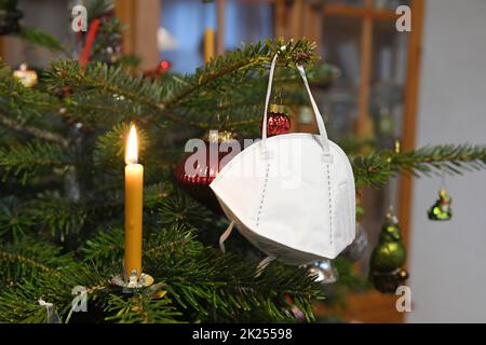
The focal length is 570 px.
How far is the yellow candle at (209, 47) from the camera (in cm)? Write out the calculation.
Endpoints: (207, 27), (207, 62)
Actual span ≈ 4.3 cm
Apparent span = 62 - 27 = 35 px
Distance from the camera = focal length * actual span / apparent span = 570 * 4.3 / 35 = 70.0 cm
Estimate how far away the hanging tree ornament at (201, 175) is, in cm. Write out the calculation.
Endpoints: (228, 132), (206, 206)
Actual span ≈ 6.3 cm
Apparent span = sqrt((228 - 206)^2 + (206 - 132)^2) = 77 px
Distance from the camera = focal length * actual span / apparent span = 570 * 6.3 / 77 = 46.6 cm
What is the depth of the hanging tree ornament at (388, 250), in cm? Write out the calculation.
Endpoints: (390, 206), (389, 293)
Actual span ≈ 10.0 cm
Apparent span = sqrt((390 - 389)^2 + (293 - 206)^2) = 87 px
Distance from the camera = focal length * actual span / apparent span = 570 * 10.0 / 87 = 65.5 cm
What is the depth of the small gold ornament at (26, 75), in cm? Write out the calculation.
Endpoints: (19, 67), (36, 83)
Actual span ≈ 2.7 cm
Apparent span = sqrt((36 - 19)^2 + (83 - 67)^2) = 23 px
Distance from the camera = focal length * actual span / apparent span = 570 * 2.7 / 23 = 66.9 cm
